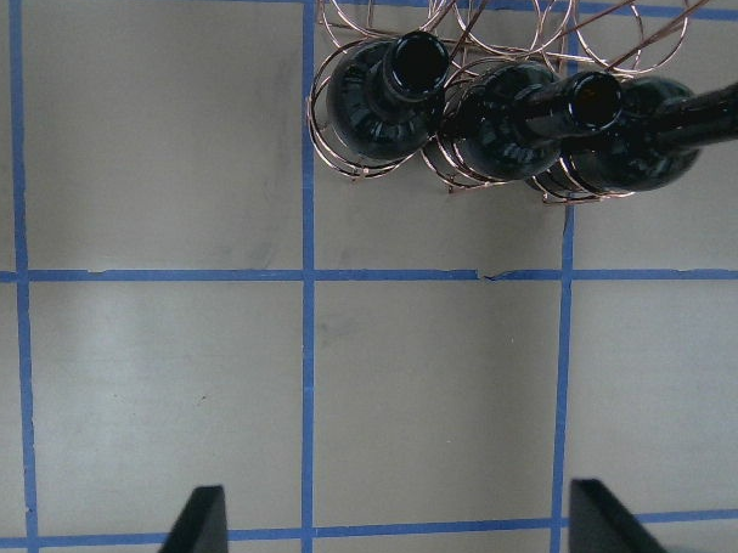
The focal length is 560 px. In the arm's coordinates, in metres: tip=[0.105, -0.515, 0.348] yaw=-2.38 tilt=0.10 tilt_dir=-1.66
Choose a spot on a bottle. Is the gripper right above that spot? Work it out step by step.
Bottle: at (510, 123)
Spot straight below the gripper: (338, 341)
Error right in the image ≈ 0.093 m
Error up in the image ≈ 0.146 m
Image right, in the arm's axes = (cos(yaw), sin(yaw)) = (cos(-2.38), sin(-2.38)) = (-0.724, -0.690)
Image up, in the arm's axes = (-sin(yaw), cos(yaw)) = (0.690, -0.724)
Move = error right × image right + error up × image up = 0.093 × (-0.724, -0.690) + 0.146 × (0.690, -0.724) = (0.033, -0.170) m
Goal = tip + move = (0.105, -0.515) + (0.033, -0.170) = (0.138, -0.685) m
Distance to move = √(0.033² + (-0.170)²) = 0.173 m
Lined up (within 0.02 m)? 0.173 ≥ 0.02, so no
